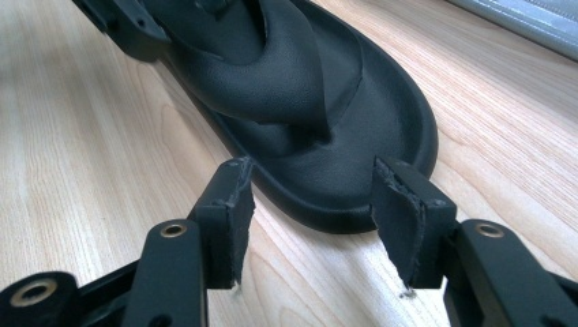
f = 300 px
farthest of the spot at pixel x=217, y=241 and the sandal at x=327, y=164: The sandal at x=327, y=164.
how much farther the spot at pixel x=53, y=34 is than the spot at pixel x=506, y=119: 111 mm.
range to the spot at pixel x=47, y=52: 267 mm.
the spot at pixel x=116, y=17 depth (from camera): 116 mm.
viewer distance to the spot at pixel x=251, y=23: 144 mm.
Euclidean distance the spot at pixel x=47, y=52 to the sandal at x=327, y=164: 282 mm.
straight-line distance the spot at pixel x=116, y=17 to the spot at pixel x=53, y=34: 233 mm.
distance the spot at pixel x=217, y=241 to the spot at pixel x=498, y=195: 144 mm.
